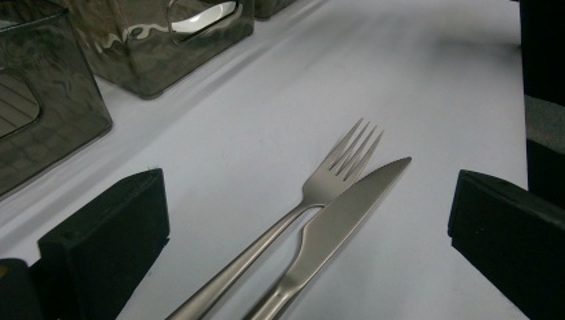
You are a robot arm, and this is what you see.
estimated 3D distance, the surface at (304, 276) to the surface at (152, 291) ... 70 millimeters.
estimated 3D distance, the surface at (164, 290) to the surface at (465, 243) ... 122 millimeters.
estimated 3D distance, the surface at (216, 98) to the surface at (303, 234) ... 133 millimeters.
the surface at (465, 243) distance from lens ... 76 millimeters.
